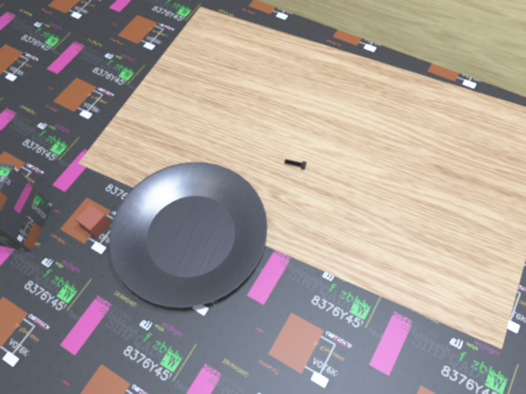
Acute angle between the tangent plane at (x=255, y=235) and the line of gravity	63 deg
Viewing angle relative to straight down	29 deg
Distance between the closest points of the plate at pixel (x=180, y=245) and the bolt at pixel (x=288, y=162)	7 cm
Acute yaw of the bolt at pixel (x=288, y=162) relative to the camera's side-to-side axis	17 deg
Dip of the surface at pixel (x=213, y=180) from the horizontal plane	27 deg
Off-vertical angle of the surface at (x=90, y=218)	90 deg
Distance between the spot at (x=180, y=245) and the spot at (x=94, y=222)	13 cm
